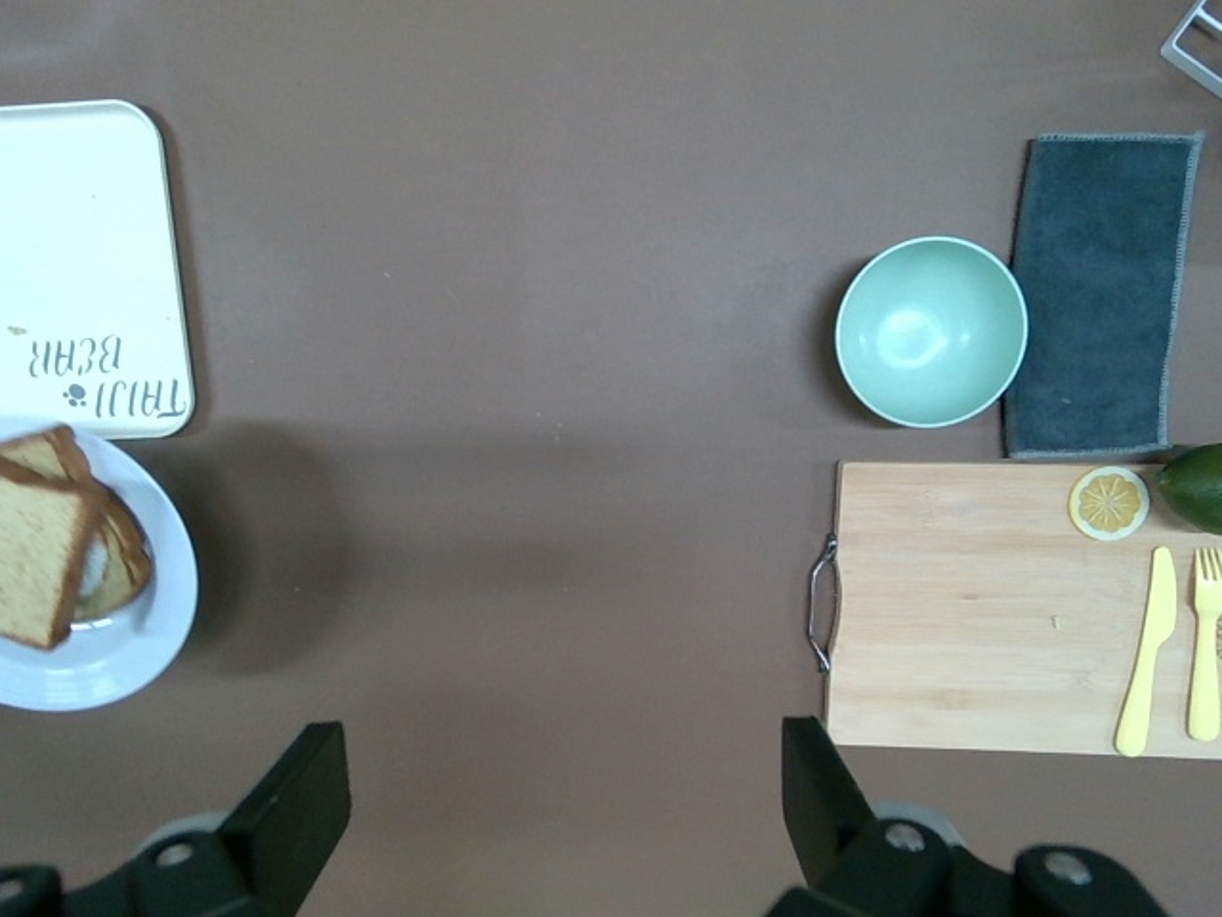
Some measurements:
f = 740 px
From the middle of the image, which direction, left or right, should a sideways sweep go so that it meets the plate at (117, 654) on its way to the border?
Left
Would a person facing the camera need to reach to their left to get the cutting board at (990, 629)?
Yes
